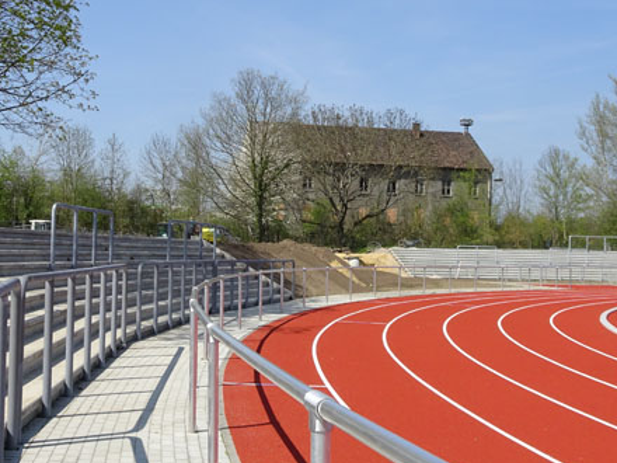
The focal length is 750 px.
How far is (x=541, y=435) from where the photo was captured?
7496 millimetres

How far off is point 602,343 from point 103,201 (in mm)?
25171

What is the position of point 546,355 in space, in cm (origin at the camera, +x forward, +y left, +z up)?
(1342, -408, -215)

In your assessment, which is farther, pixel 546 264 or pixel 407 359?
pixel 546 264

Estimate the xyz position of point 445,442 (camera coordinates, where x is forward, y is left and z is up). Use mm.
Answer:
(7051, -1246, -1948)

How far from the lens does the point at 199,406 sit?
277 inches

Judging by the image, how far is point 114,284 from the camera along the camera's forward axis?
9460mm

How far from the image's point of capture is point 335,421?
238cm

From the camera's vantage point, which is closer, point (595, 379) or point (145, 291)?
point (595, 379)

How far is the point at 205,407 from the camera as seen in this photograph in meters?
6.92

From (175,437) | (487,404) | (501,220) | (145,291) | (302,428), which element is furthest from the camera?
(501,220)

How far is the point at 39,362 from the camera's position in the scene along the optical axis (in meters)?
7.34

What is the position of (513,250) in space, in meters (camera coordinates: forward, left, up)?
(46.67, -12.27, -1.16)

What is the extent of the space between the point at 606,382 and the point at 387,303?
12.7 metres

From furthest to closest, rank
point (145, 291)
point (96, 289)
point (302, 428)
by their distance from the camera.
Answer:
1. point (145, 291)
2. point (96, 289)
3. point (302, 428)

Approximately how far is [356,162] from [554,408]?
38.9m

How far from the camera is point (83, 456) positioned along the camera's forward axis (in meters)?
5.02

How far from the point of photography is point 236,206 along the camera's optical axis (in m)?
43.9

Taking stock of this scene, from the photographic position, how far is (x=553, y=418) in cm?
829

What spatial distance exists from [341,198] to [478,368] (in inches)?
1391

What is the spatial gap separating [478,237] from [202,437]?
45687 mm

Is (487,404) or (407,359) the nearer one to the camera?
(487,404)

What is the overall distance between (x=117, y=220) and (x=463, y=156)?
4698 cm
